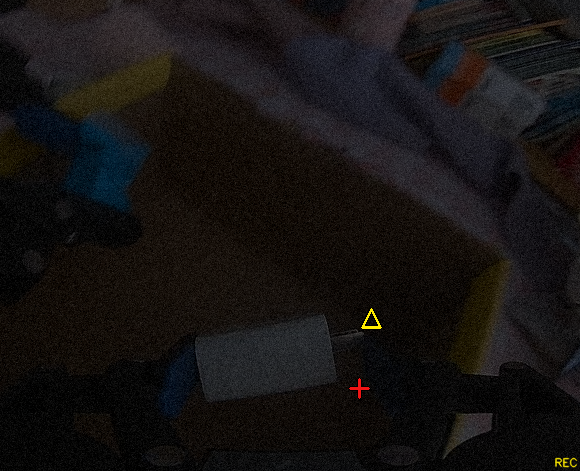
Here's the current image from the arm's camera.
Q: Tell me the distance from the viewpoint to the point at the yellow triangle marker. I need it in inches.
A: 10.1
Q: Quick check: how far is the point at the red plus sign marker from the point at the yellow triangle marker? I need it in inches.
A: 1.8
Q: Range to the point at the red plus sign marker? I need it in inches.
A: 9.5
